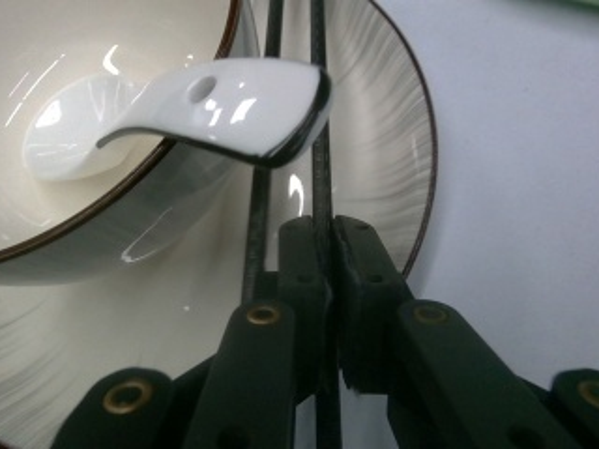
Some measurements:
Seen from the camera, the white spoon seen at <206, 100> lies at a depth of 6.4 cm.
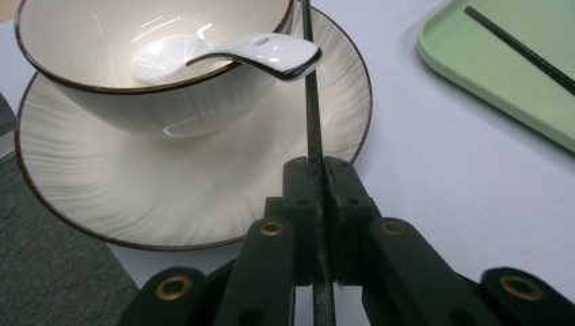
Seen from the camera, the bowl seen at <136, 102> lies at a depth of 10.4 cm.
